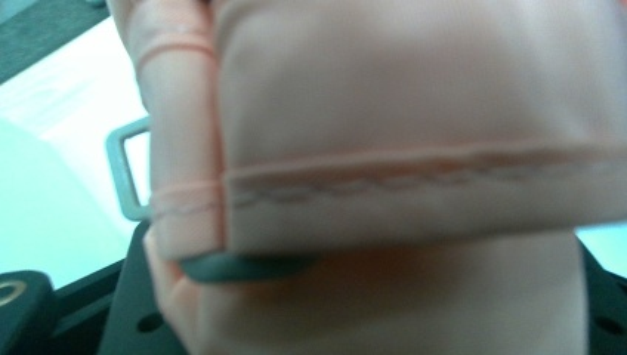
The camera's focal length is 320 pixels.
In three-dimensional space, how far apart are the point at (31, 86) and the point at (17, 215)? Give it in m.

roughly 0.130 metres

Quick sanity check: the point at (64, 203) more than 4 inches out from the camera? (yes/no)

Yes.

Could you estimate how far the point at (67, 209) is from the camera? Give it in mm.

Its depth is about 257 millimetres.

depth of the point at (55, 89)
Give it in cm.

I'd say 30.2 centimetres.

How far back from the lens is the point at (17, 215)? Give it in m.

It's roughly 0.254 metres from the lens.

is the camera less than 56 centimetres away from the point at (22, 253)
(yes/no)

Yes.

